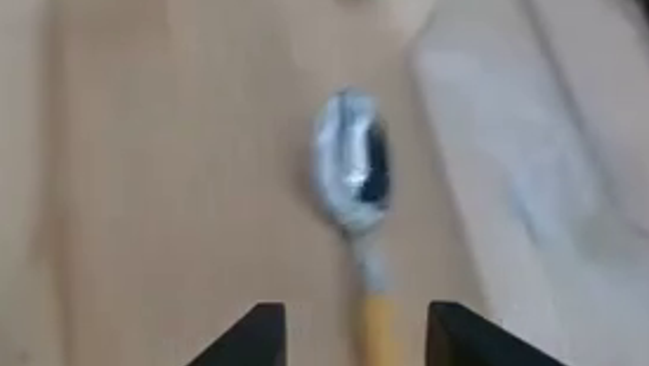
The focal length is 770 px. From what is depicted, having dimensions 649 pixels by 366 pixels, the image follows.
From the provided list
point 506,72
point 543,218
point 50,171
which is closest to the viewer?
point 50,171

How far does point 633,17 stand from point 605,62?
0.10m

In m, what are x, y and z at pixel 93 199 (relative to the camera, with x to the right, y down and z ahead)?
(-0.081, 0.006, 0.262)

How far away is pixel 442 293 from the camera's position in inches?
13.00

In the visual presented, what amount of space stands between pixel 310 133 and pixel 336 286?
0.08 metres

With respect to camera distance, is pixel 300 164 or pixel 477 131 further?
pixel 477 131

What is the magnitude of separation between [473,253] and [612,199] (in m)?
0.14

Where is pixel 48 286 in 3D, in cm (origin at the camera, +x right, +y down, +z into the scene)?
(-8.7, 3.3, 23.5)

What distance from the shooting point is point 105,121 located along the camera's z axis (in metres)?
0.28

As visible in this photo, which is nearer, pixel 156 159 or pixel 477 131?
pixel 156 159

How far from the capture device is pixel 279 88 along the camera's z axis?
13.71 inches

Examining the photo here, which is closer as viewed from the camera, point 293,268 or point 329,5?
point 293,268

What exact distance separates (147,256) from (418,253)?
0.13 m

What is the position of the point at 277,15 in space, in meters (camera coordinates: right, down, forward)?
(-0.024, -0.083, 0.378)

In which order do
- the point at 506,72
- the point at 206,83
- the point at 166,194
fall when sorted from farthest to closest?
the point at 506,72
the point at 206,83
the point at 166,194

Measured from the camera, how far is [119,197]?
268 millimetres

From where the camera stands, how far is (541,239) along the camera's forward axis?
15.42 inches

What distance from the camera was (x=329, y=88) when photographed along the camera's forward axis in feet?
1.21

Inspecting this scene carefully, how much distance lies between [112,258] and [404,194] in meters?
0.15

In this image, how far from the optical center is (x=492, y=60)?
1.537 feet

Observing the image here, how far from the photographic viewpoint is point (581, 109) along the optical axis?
0.49m

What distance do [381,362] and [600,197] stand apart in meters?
0.22

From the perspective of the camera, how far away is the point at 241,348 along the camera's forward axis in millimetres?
87
